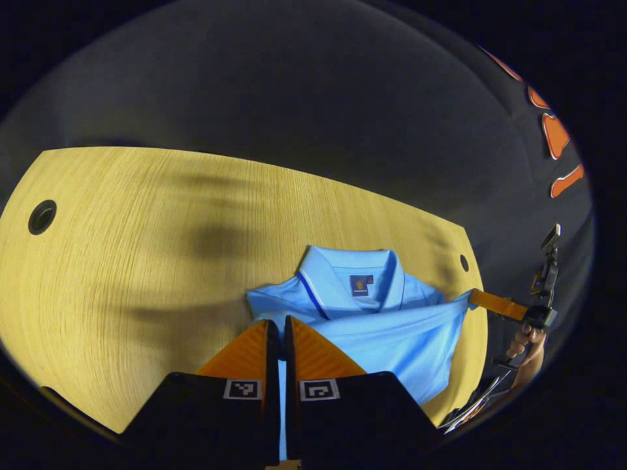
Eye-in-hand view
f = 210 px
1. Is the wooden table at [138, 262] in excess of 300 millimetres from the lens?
no
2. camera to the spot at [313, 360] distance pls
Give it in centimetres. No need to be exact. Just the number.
9
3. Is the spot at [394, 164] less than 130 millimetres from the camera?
no
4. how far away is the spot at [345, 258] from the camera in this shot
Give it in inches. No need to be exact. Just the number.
11
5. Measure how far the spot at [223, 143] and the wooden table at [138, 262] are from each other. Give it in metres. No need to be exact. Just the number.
0.21
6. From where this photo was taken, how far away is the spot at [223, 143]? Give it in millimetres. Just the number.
245
